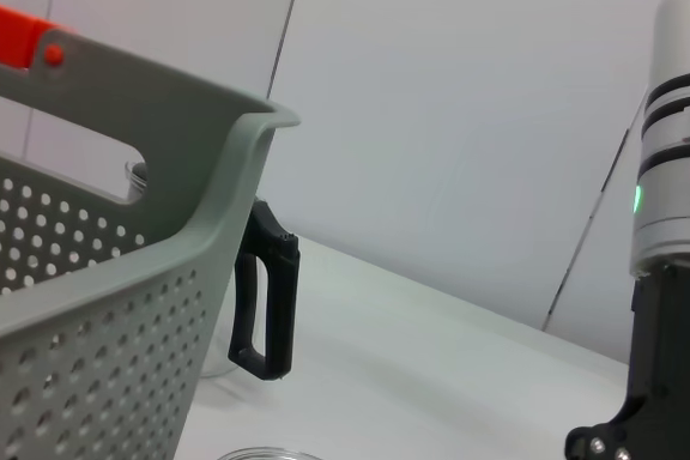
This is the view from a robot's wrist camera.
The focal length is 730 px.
### Determine the length of the black handle at [267, 242]. Give it in metres. Leave out the unit.
0.104

### At what distance from the camera does the black handle at [267, 242] appear, in metres? Leave out the unit.
0.434

